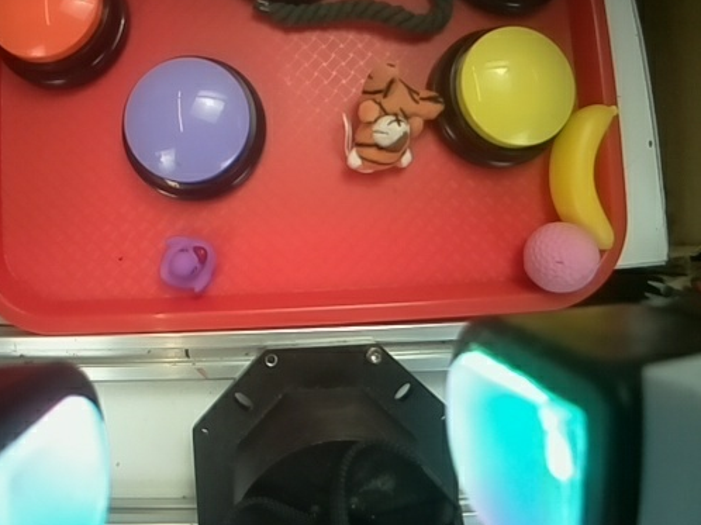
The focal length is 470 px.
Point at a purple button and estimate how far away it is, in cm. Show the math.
Pixel: (193, 123)
Opposite edges: (193, 57), (193, 199)
Size in pixels = 199 - 57 = 142 px
True size ≈ 8.0 cm
Depth = focal length * true size / size in pixels = 470 * 8.0 / 142 = 26.5 cm
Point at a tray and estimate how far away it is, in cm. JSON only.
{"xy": [69, 301], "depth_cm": 27.9}
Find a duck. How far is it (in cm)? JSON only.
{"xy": [190, 265], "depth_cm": 26.4}
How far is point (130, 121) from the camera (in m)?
0.26
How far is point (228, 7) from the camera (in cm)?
29.1
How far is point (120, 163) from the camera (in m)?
0.29
